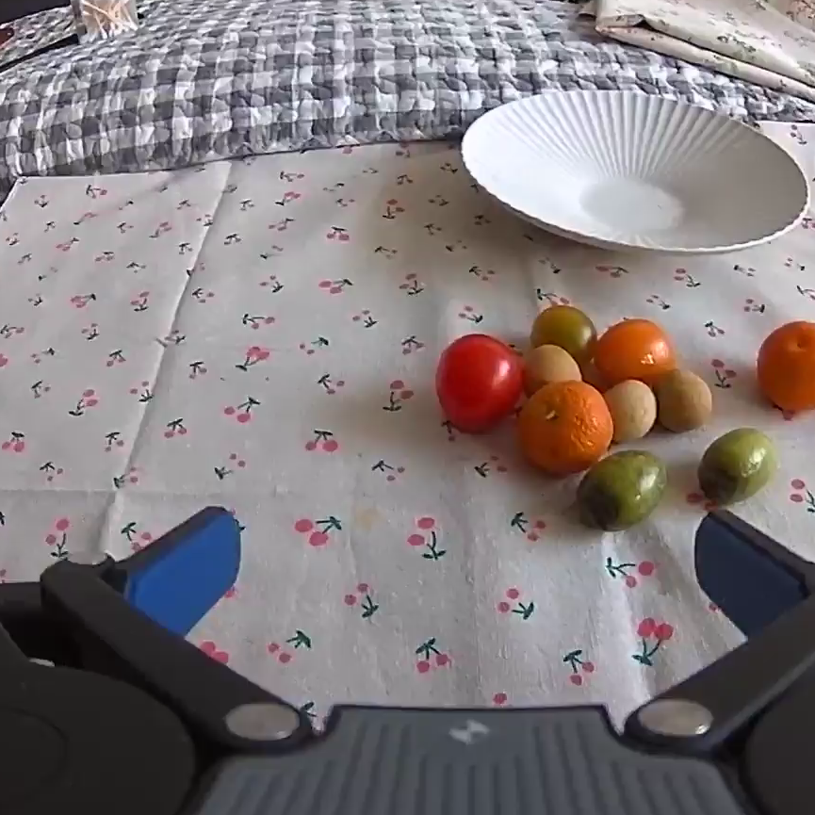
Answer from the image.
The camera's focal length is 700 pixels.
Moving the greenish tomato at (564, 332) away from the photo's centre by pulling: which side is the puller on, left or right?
right
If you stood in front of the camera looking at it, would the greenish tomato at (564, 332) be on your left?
yes
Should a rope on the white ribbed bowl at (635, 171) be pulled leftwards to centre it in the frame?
yes
